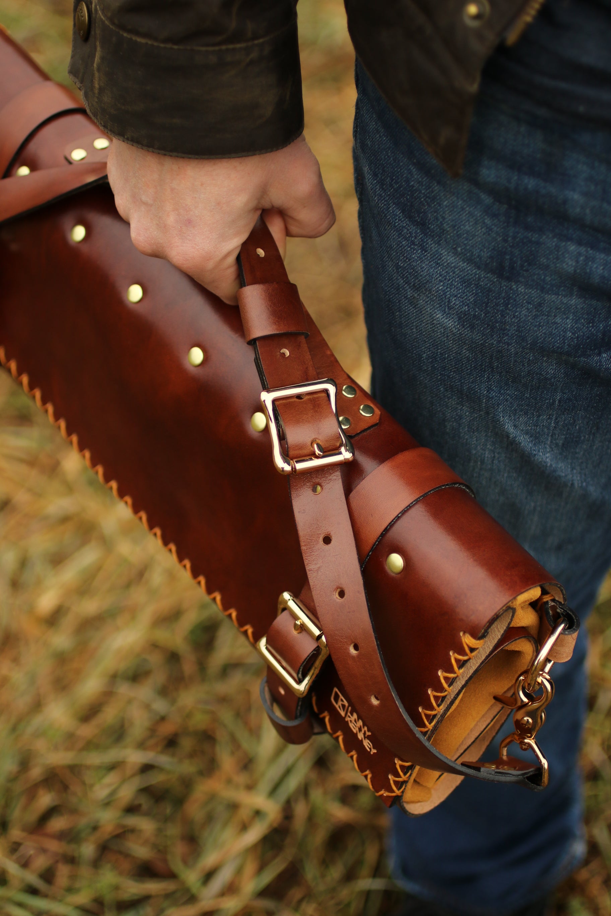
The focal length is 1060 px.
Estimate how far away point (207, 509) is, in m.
0.529
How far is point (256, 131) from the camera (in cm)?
42.9
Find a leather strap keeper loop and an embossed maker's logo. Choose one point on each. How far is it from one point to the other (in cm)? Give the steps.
Leather strap keeper loop: pixel (271, 310), depth ≈ 47.1 cm
Embossed maker's logo: pixel (352, 720), depth ≈ 48.4 cm
Difference in the image plane ≈ 18.8 cm
Depth difference = 48.4 − 47.1 = 1.3 cm
Straight-line distance = √(difference in the image plane² + depth difference²) = √(18.8² + 1.3²) = 18.8 cm
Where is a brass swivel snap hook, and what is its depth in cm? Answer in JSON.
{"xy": [531, 702], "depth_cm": 44.7}
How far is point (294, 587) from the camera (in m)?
0.491
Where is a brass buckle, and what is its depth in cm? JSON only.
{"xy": [311, 631], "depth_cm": 46.7}
